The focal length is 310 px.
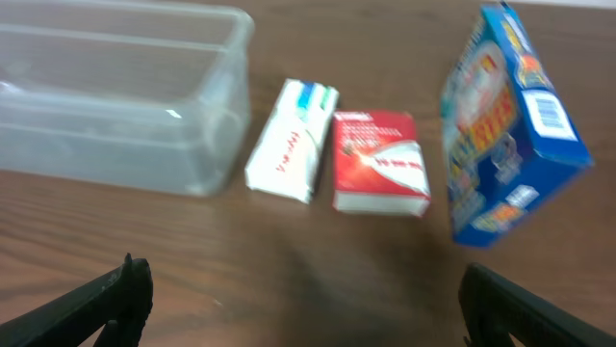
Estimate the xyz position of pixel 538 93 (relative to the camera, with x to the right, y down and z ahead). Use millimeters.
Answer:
(138, -47, 183)

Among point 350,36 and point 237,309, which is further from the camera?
point 350,36

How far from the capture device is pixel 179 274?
0.216 m

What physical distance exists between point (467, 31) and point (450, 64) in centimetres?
9.7

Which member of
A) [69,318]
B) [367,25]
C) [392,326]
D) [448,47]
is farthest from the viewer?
[367,25]

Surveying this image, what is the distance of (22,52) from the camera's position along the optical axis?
1.011 ft

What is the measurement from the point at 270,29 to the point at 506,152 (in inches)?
13.94

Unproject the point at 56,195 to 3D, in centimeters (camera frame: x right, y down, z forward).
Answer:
(-20.6, 1.9, 25.6)

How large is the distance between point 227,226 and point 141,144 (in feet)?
0.278

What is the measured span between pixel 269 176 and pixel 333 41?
254 millimetres

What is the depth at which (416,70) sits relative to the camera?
0.375 metres

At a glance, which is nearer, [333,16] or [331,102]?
[331,102]

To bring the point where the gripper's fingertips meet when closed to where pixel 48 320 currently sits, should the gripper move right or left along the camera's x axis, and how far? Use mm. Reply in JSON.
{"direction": "left", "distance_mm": 53}

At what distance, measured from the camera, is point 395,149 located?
24.8 centimetres

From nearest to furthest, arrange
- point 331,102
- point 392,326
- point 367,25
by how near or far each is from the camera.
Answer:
1. point 392,326
2. point 331,102
3. point 367,25

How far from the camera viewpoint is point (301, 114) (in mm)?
286

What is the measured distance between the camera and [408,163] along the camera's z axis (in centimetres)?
24.0

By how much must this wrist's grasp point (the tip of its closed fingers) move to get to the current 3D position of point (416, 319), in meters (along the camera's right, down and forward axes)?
(0.072, 0.060, 0.105)

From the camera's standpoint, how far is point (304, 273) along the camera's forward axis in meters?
0.218

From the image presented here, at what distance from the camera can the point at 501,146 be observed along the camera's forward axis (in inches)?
7.60

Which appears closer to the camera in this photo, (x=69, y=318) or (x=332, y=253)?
(x=69, y=318)

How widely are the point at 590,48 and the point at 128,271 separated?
576 mm

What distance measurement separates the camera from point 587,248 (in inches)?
9.14

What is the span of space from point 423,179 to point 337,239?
0.078 meters

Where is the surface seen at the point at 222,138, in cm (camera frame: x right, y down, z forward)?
(-6.4, -2.6, 24.4)

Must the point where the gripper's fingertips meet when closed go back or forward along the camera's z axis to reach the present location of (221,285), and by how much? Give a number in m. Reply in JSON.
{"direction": "forward", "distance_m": 0.117}

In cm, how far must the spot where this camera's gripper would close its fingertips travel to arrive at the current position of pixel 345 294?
12.6
